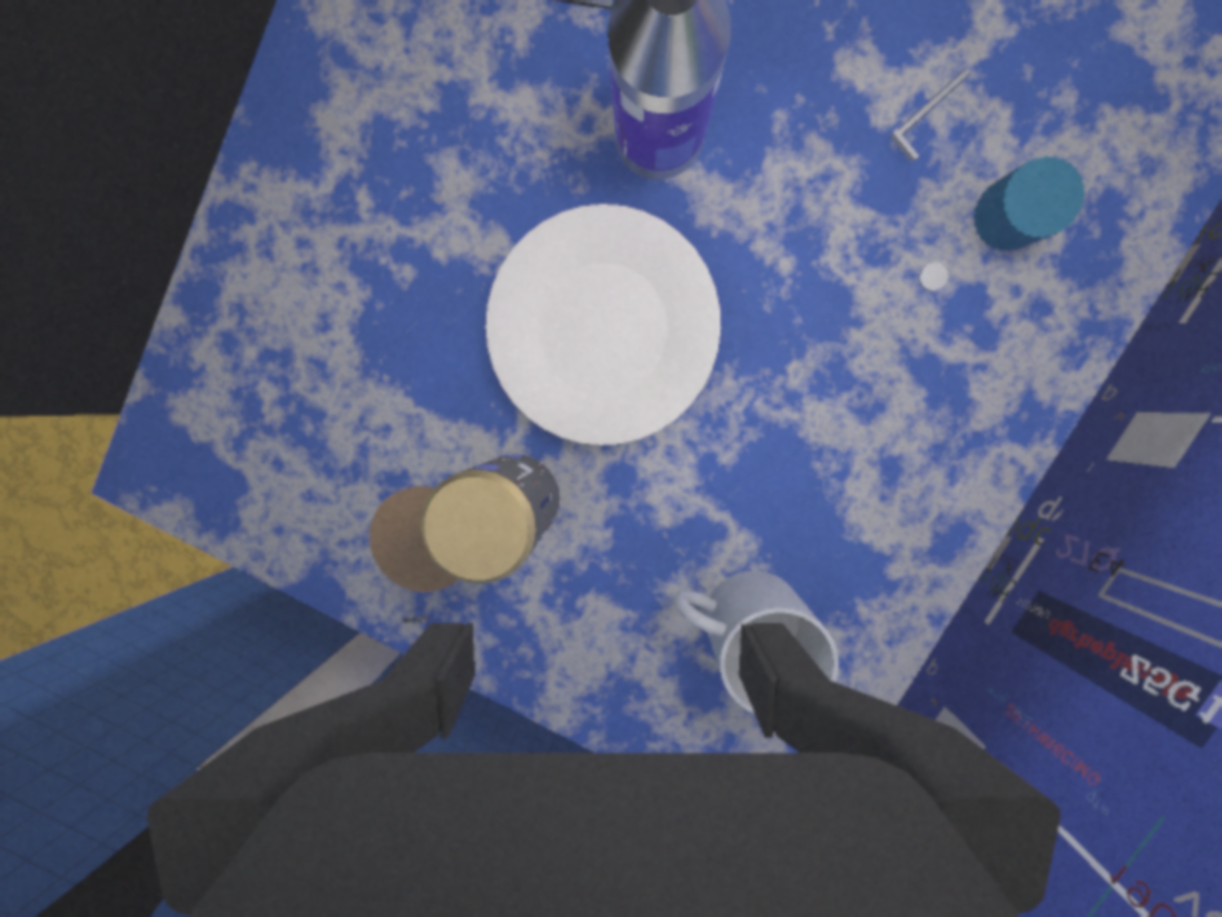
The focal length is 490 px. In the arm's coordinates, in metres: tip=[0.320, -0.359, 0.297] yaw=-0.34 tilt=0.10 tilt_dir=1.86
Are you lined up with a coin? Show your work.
Coin: pixel (932, 276)
Going straight down, the gripper lands at: (627, 479)
Offset right in the picture ≈ 0.234 m
Offset up in the picture ≈ 0.163 m
Picture right, in the arm's axes = (cos(yaw), sin(yaw)) = (cos(-0.34), sin(-0.34)) = (0.943, -0.333)
Picture up, in the arm's axes = (-sin(yaw), cos(yaw)) = (0.333, 0.943)
Move = offset right · picture right + offset up · picture up = 0.234 · (0.943, -0.333) + 0.163 · (0.333, 0.943) = (0.275, 0.076) m
Goal = tip + move = (0.320, -0.359) + (0.275, 0.076) = (0.595, -0.283) m
Length of the move = √(0.275² + 0.076²) = 0.285 m
Lined up (within 0.02 m)? 0.285 ≥ 0.02, so no
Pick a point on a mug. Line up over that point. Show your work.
Mug: pixel (745, 604)
Going straight down, the gripper lands at: (627, 479)
Offset right in the picture ≈ 0.087 m
Offset up in the picture ≈ -0.082 m
Picture right, in the arm's axes = (cos(yaw), sin(yaw)) = (cos(-0.34), sin(-0.34)) = (0.943, -0.333)
Picture up, in the arm's axes = (-sin(yaw), cos(yaw)) = (0.333, 0.943)
Move = offset right · picture right + offset up · picture up = 0.087 · (0.943, -0.333) + (-0.082) · (0.333, 0.943) = (0.055, -0.106) m
Goal = tip + move = (0.320, -0.359) + (0.055, -0.106) = (0.375, -0.465) m
Length of the move = √(0.055² + (-0.106)²) = 0.119 m
Lined up already (within 0.02 m)? 0.119 ≥ 0.02, so no
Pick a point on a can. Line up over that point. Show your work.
Can: pixel (489, 518)
Going straight down, the gripper lands at: (627, 479)
Offset right in the picture ≈ -0.085 m
Offset up in the picture ≈ -0.010 m
Picture right, in the arm's axes = (cos(yaw), sin(yaw)) = (cos(-0.34), sin(-0.34)) = (0.943, -0.333)
Picture up, in the arm's axes = (-sin(yaw), cos(yaw)) = (0.333, 0.943)
Move = offset right · picture right + offset up · picture up = -0.085 · (0.943, -0.333) + (-0.010) · (0.333, 0.943) = (-0.083, 0.019) m
Goal = tip + move = (0.320, -0.359) + (-0.083, 0.019) = (0.237, -0.340) m
Length of the move = √((-0.083)² + 0.019²) = 0.085 m
Lined up already (within 0.02 m)? 0.085 ≥ 0.02, so no
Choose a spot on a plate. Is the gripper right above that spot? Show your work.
Plate: pixel (602, 323)
Going straight down, the gripper lands at: (627, 479)
Offset right in the picture ≈ -0.023 m
Offset up in the picture ≈ 0.127 m
Picture right, in the arm's axes = (cos(yaw), sin(yaw)) = (cos(-0.34), sin(-0.34)) = (0.943, -0.333)
Picture up, in the arm's axes = (-sin(yaw), cos(yaw)) = (0.333, 0.943)
Move = offset right · picture right + offset up · picture up = -0.023 · (0.943, -0.333) + 0.127 · (0.333, 0.943) = (0.021, 0.127) m
Goal = tip + move = (0.320, -0.359) + (0.021, 0.127) = (0.341, -0.232) m
Length of the move = √(0.021² + 0.127²) = 0.129 m
Lined up (within 0.02 m)? 0.129 ≥ 0.02, so no
